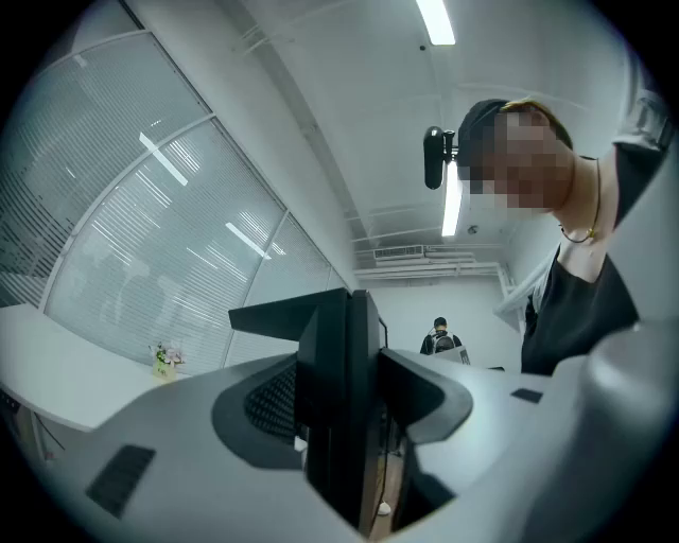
Can you tell me whether the spot at <225, 342> or the spot at <427, 278> is closer to the camera?

spot at <225, 342>

What's the z-distance of the spot at <381, 250> from the camera? Answer in m. Number only.

2.87

Is the spot at <205, 192> more remote from the camera than the spot at <396, 238>?

nope

At what distance from the camera does the spot at <415, 330> appear? Answer in m. Number only.

2.69

Find the distance between the spot at <408, 219> and the camera. Answer in m. Number only.

2.58

how far is it the spot at <396, 238> to the spot at <225, 342>
Answer in m. Number only.

3.07

